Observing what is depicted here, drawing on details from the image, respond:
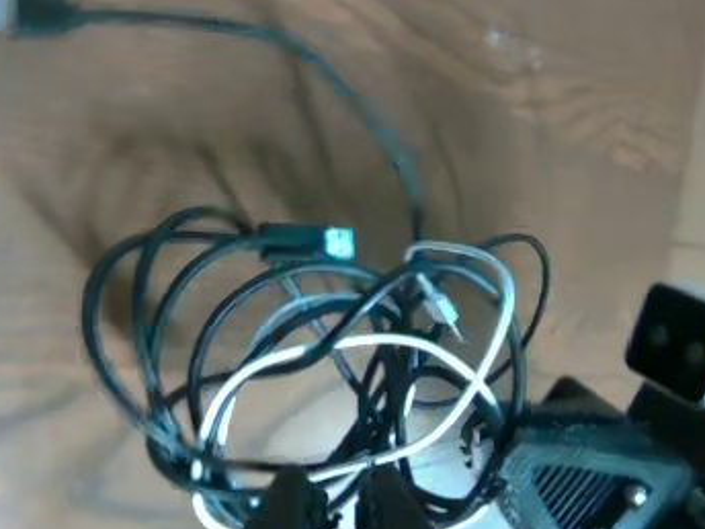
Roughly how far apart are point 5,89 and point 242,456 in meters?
0.210

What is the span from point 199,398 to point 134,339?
0.045 metres

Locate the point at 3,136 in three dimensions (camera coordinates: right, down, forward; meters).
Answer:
(-0.124, -0.045, 0.233)

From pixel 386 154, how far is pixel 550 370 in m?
0.343

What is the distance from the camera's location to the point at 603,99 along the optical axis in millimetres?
641

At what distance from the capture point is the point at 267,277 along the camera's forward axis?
28.0 centimetres

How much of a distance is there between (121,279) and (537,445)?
177mm

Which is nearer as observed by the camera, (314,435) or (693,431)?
(693,431)

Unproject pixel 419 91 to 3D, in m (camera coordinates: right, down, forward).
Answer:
(0.041, -0.107, 0.414)

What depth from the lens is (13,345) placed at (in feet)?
0.813

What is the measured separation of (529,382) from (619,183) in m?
0.248

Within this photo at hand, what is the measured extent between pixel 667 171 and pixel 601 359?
0.847ft

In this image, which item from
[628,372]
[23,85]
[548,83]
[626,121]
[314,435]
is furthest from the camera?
[628,372]

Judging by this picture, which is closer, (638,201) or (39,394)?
(39,394)

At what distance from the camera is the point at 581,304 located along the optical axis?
67.7cm

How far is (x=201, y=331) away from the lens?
0.967ft

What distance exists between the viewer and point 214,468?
0.230 m

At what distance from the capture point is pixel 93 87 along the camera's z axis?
25.5 cm

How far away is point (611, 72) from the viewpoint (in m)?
0.644

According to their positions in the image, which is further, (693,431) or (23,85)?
(693,431)

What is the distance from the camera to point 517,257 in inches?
21.78

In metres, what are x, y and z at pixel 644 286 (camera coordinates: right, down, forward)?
(0.362, 0.027, 0.831)

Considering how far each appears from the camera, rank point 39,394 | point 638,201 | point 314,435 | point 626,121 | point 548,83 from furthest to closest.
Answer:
point 638,201 > point 626,121 > point 548,83 > point 314,435 > point 39,394
